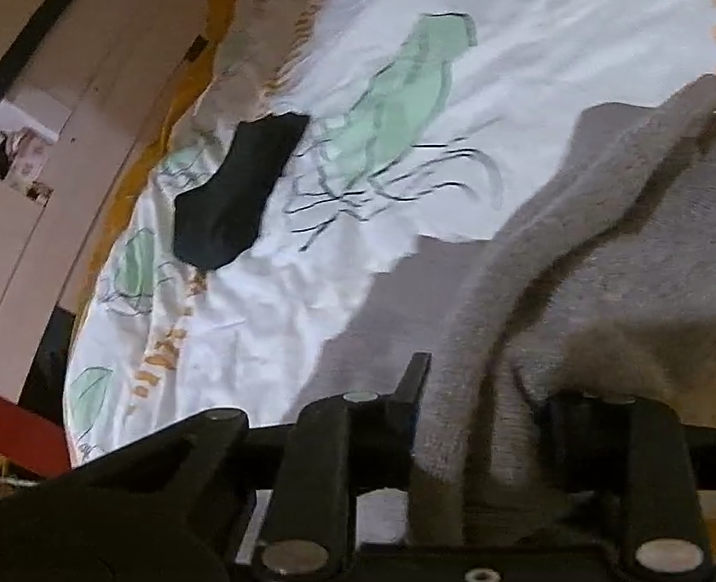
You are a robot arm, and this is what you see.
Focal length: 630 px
Input: what depth is point (47, 550) at
(Unit: cm) Reply in plain English.
Output: The camera is 5.9 centimeters from point (47, 550).
Input: Point (631, 72) is how far from the camera? (Unit: cm) Reply in plain English.
Output: Close to 32.6 centimeters.
Input: Where along the depth axis is point (242, 78), counting from the camera? (Unit: cm) Reply in plain English.
Output: Estimated at 111.4 centimeters.
Input: Please determine how far apart point (242, 78) and point (216, 316) are. (Unit: cm) Reply in plain English.
Output: I get 55.0 centimeters.
Input: Hey, which is nearer the camera, point (216, 316) or point (688, 64)? Reply in plain English.
Output: Should be point (688, 64).
Input: What's farther from the viewpoint: point (297, 313) or point (86, 154)? Reply in plain English.
Output: Point (86, 154).
